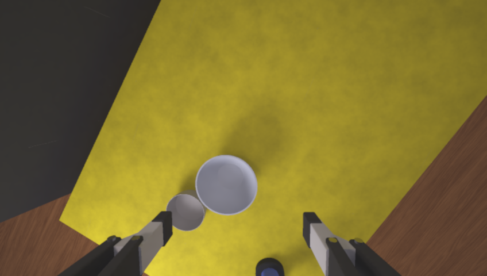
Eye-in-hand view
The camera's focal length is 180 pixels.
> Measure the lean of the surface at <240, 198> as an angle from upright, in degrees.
32 deg
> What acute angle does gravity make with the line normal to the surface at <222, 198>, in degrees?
55 deg
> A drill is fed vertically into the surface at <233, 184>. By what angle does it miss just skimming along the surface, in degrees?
90 deg
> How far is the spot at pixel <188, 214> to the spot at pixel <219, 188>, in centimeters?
14.1 centimetres
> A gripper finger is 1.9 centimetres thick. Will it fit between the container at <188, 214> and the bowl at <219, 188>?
Yep
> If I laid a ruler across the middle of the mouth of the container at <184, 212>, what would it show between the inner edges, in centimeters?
11.1 centimetres
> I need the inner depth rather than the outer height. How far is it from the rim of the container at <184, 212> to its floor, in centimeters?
4.5 centimetres
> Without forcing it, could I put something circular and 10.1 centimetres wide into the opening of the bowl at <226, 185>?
Yep
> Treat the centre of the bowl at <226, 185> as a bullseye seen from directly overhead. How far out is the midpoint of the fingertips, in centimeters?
11.4 centimetres
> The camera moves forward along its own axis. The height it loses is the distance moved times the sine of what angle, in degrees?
81 deg
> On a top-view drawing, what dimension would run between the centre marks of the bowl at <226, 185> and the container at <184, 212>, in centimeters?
16.0 centimetres
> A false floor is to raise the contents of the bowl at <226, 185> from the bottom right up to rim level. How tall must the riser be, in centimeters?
7.1 centimetres
